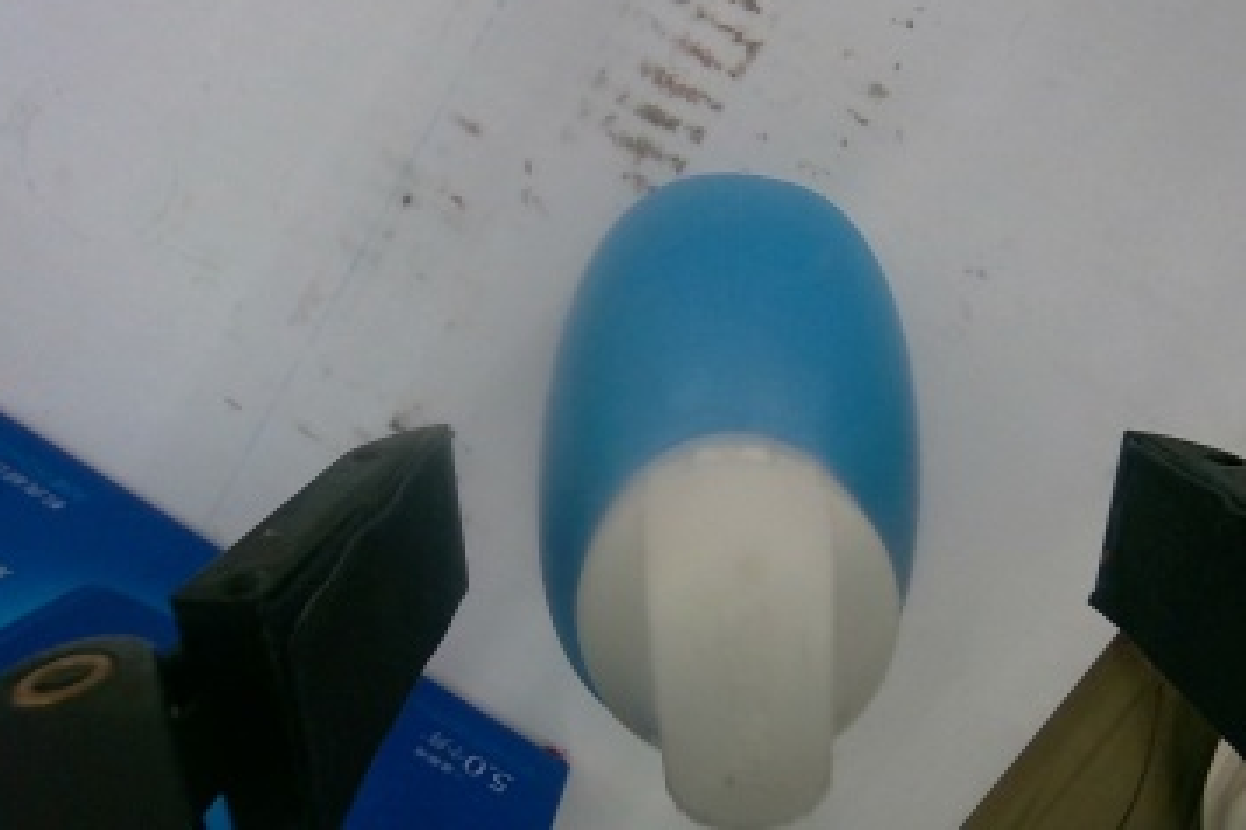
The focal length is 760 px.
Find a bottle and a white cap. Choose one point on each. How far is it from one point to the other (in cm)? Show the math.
Bottle: pixel (733, 439), depth ≈ 7.9 cm
White cap: pixel (736, 583), depth ≈ 6.8 cm
Offset across the image ≈ 1.2 cm
Depth offset = 7.9 - 6.8 = 1.1 cm
Total distance = sqrt(offset across the image^2 + depth offset^2) = sqrt(1.2^2 + 1.1^2) = 1.6 cm
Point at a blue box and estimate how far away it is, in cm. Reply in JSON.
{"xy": [78, 558], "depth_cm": 22.5}
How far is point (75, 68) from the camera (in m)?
0.24
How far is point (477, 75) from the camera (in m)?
0.24
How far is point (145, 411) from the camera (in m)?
0.26
